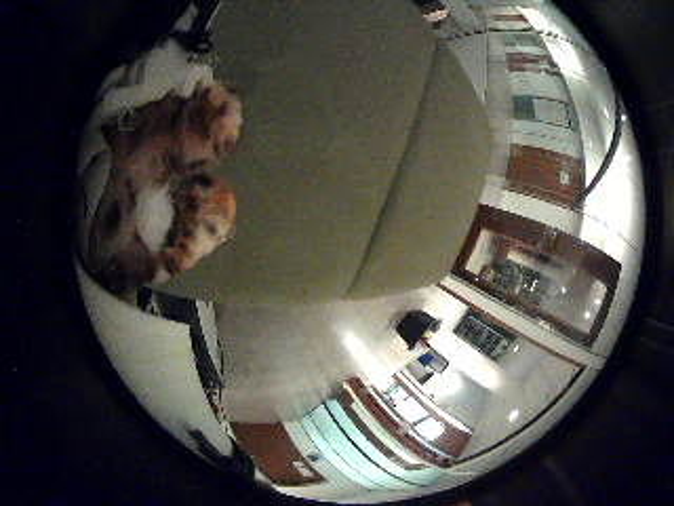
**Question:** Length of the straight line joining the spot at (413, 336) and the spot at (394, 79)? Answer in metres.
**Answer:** I get 1.942 metres.

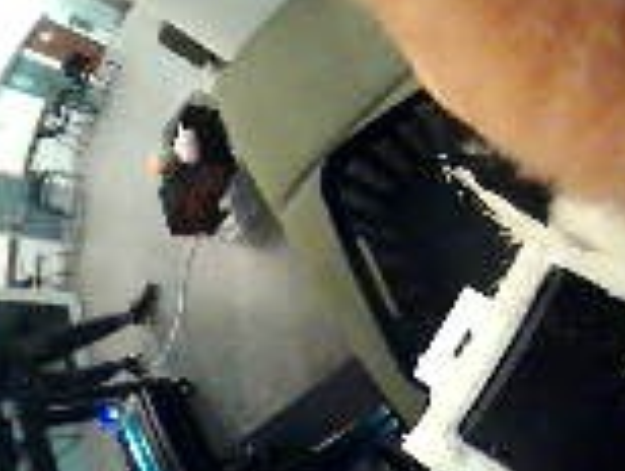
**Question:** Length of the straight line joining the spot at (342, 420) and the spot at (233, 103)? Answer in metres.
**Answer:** I get 0.832 metres.

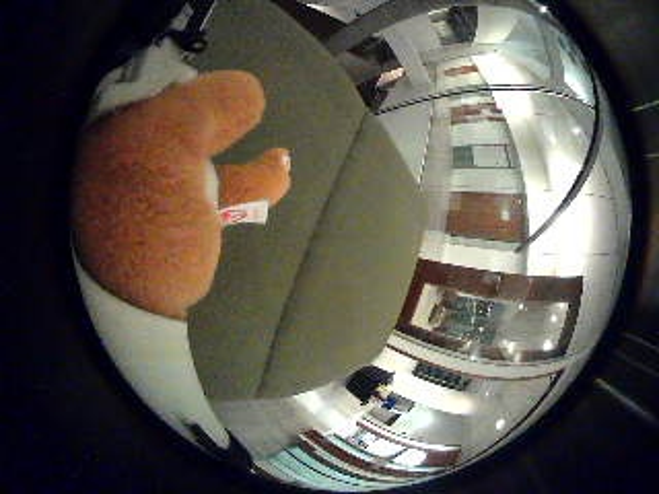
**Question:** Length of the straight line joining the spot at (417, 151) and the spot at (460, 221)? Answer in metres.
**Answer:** I get 1.268 metres.

